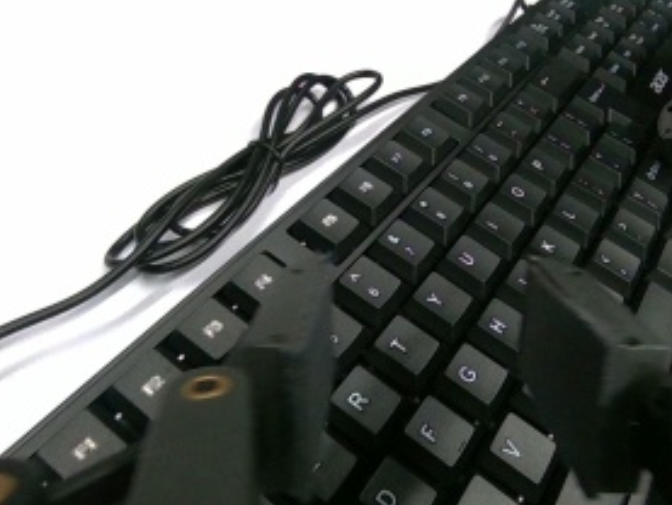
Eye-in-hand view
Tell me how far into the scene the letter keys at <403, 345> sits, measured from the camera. ~13.9 cm
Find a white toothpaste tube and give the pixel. not in view
